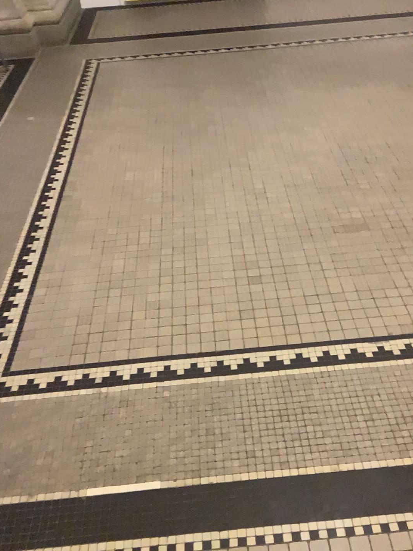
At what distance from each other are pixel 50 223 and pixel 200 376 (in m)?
1.08

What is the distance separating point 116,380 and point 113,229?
0.81 m

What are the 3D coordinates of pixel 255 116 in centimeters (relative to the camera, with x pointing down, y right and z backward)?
(-83, 26, -317)

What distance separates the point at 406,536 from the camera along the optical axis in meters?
1.31

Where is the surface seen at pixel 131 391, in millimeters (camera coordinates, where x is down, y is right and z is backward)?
(325, -211, -1737)

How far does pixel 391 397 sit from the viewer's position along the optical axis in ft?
5.36

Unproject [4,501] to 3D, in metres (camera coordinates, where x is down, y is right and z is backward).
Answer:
(0.54, -0.48, -1.49)

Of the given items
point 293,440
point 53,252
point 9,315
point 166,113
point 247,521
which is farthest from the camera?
point 166,113

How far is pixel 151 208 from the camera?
8.26 ft

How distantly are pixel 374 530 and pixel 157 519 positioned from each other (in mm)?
483

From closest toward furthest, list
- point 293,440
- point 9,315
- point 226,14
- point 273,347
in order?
point 293,440, point 273,347, point 9,315, point 226,14

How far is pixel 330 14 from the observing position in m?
4.59

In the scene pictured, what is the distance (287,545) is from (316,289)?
2.94 feet

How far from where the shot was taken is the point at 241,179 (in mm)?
2645

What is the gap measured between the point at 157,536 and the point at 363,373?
71 centimetres

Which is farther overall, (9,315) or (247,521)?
(9,315)

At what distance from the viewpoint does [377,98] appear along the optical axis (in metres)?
3.25

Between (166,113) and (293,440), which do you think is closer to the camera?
(293,440)

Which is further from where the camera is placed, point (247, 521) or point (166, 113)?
point (166, 113)

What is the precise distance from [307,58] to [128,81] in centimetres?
115

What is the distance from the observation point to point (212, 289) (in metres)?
2.06

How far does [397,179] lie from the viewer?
2.54 meters

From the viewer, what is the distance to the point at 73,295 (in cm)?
210
